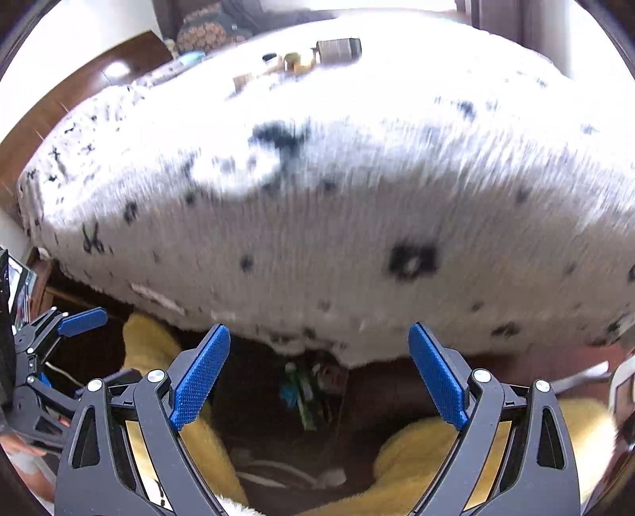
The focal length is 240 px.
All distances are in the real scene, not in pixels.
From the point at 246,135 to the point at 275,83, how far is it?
0.490ft

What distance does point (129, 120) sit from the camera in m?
0.535

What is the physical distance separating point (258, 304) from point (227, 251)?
0.178 feet

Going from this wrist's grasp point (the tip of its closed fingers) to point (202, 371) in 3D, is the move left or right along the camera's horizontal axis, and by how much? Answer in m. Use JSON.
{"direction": "left", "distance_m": 0.047}

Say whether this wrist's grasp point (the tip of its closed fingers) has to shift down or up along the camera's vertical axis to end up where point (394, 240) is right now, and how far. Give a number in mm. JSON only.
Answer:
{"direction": "up", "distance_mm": 47}

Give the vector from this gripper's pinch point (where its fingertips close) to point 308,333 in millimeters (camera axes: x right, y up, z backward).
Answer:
(-9, -30, -90)

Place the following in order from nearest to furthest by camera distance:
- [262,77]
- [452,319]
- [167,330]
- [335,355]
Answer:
[452,319] → [335,355] → [262,77] → [167,330]

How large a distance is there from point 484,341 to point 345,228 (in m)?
0.163

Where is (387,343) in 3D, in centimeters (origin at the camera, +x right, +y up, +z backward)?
(6.2, -7.3, -20.0)

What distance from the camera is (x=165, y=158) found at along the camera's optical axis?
0.191 m

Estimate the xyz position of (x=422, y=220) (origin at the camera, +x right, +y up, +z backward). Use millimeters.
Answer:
(54, 21, -116)

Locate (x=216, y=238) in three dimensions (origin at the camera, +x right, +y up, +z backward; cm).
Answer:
(-6.8, 1.5, -15.5)

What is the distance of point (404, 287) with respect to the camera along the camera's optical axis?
0.136 metres

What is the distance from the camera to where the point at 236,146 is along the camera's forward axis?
155mm

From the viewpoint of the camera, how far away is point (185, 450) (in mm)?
44

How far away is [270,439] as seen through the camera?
1.344 ft

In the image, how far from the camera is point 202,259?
0.168 meters

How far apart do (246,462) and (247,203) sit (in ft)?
1.735

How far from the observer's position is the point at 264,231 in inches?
5.60

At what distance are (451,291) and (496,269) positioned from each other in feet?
0.101

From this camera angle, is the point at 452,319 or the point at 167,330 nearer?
the point at 452,319

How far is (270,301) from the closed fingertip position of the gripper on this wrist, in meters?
0.062

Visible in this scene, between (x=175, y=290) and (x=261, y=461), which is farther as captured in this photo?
(x=261, y=461)

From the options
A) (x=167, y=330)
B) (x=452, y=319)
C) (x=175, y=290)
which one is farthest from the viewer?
(x=167, y=330)

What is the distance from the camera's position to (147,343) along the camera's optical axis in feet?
1.512
